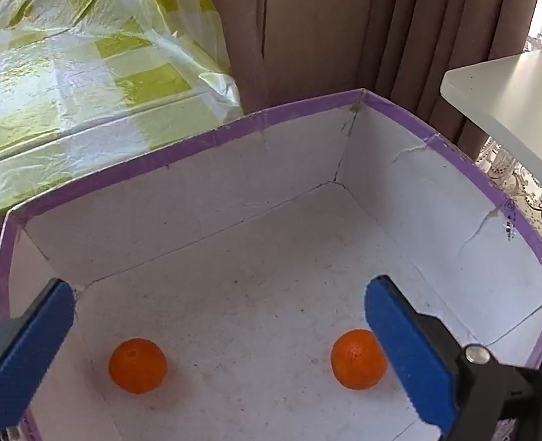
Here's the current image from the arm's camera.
Q: Find a purple box. Give the pixel, then the depth in cm.
A: (337, 114), 29.1 cm
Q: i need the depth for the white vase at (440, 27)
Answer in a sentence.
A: I can't tell, because I don't see any white vase.
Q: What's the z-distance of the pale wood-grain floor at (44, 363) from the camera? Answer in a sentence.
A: I can't answer that: there isn't a pale wood-grain floor in the photo.
